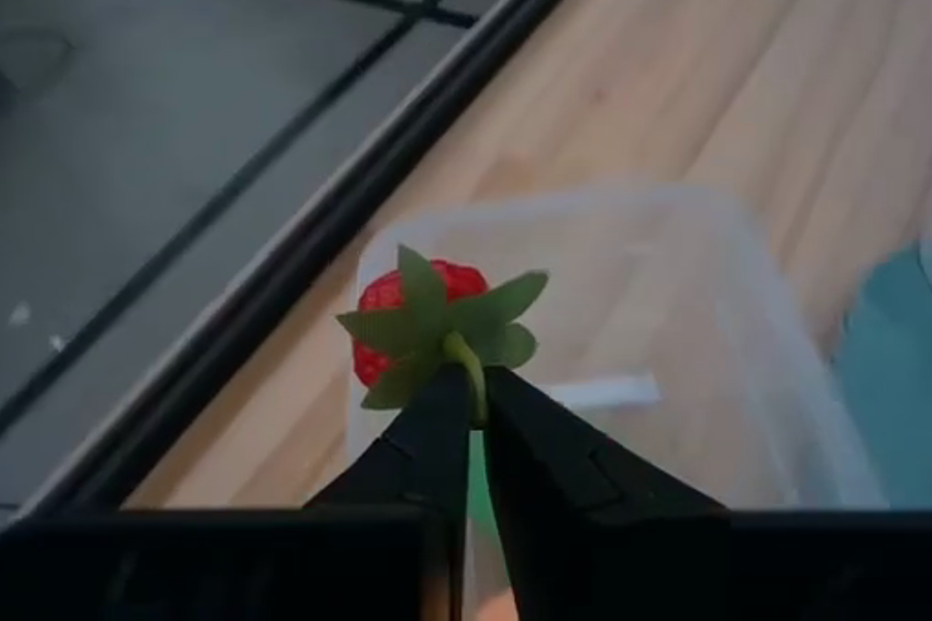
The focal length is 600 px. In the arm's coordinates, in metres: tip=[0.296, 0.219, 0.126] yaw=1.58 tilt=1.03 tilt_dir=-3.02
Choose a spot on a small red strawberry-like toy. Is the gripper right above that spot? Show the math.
Small red strawberry-like toy: at (414, 319)
Going straight down, the gripper lands at: (519, 575)
Offset right in the image ≈ -0.012 m
Offset up in the image ≈ 0.019 m
Image right, in the arm's axes = (cos(yaw), sin(yaw)) = (cos(1.58), sin(1.58)) = (-0.009, 1.000)
Image up, in the arm's axes = (-sin(yaw), cos(yaw)) = (-1.000, -0.009)
Move = offset right × image right + offset up × image up = -0.012 × (-0.009, 1.000) + 0.019 × (-1.000, -0.009) = (-0.019, -0.012) m
Target = tip + move = (0.296, 0.219) + (-0.019, -0.012) = (0.277, 0.207) m
Distance to move = √((-0.019)² + (-0.012)²) = 0.022 m
Lined up (within 0.02 m)? 0.022 ≥ 0.02, so no
